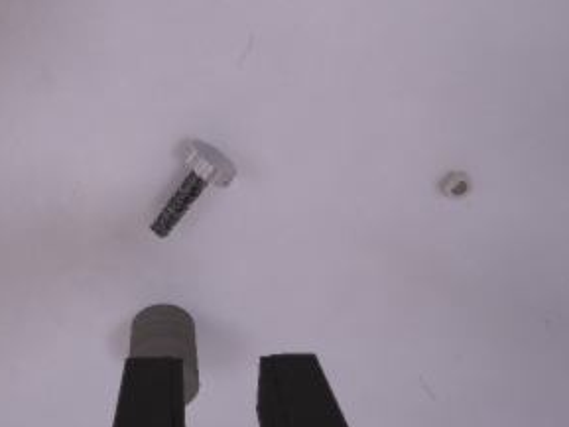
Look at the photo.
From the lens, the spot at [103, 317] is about 22.1 centimeters away.
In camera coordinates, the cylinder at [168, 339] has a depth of 20.7 centimeters.
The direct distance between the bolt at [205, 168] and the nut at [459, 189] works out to 10.1 centimeters.
